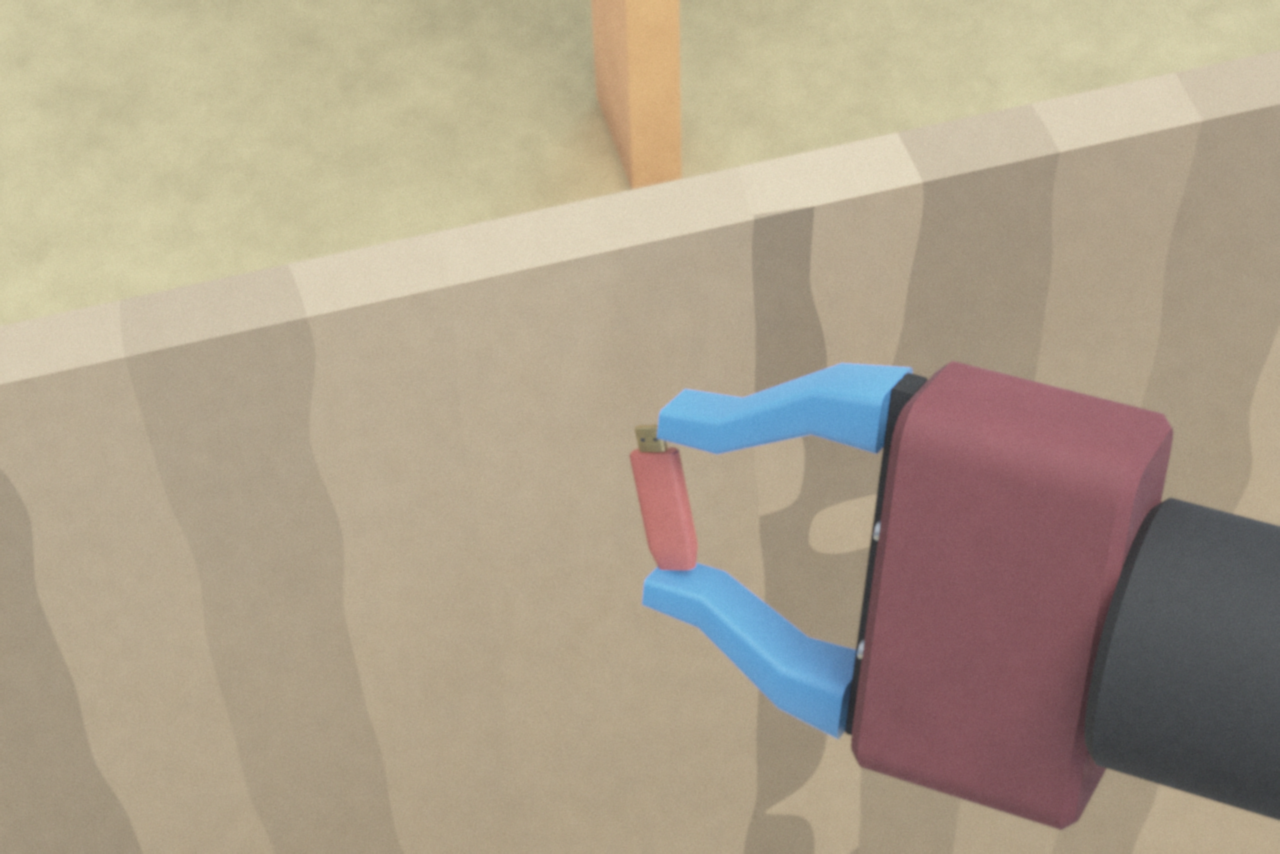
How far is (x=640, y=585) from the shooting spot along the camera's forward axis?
2.611 feet

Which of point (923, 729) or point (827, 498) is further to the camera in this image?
point (827, 498)

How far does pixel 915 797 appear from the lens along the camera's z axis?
957 mm

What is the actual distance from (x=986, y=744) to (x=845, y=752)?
0.300 metres

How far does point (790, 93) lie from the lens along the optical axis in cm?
214.5

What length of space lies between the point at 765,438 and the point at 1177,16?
5.470ft

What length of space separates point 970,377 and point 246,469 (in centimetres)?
21.0

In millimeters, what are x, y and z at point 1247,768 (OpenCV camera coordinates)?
(140, 79, 578)

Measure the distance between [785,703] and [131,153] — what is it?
1569 mm

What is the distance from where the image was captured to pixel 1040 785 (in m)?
0.616

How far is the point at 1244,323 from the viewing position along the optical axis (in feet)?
2.541

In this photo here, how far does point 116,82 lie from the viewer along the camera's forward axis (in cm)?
217.3

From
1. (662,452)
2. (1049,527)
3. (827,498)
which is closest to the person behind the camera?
(1049,527)

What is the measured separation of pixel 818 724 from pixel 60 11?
173.7cm

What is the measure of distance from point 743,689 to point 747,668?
0.684ft

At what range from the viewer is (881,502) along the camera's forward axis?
62.4cm

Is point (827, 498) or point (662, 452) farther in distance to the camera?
point (827, 498)

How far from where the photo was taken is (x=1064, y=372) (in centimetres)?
76.9

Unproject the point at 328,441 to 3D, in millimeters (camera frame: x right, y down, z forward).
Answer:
(-87, 4, 699)

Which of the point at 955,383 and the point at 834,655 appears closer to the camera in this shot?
the point at 955,383

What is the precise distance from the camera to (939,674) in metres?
0.616

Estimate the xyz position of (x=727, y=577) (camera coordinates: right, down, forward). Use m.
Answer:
(0.023, 0.040, 0.666)

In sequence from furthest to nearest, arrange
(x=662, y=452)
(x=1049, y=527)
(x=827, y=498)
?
(x=827, y=498) → (x=662, y=452) → (x=1049, y=527)
